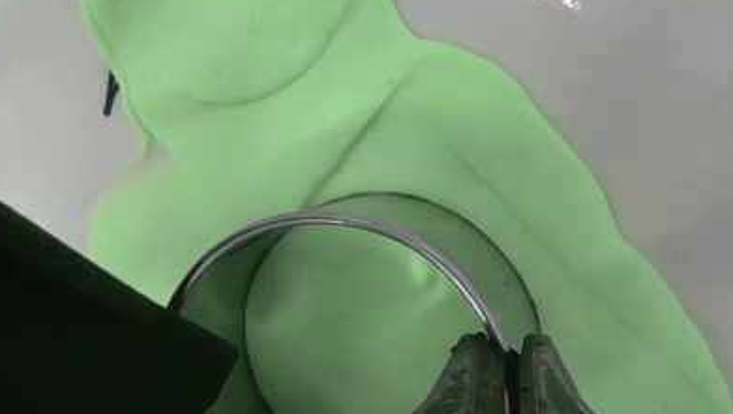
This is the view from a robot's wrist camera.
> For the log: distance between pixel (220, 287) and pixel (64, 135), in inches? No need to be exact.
2
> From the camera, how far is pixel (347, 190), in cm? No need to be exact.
17
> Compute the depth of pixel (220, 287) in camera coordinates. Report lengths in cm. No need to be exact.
18
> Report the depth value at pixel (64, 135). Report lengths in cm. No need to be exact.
19
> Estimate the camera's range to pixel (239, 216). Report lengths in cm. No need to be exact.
18
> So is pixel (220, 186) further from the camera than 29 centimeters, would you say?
no
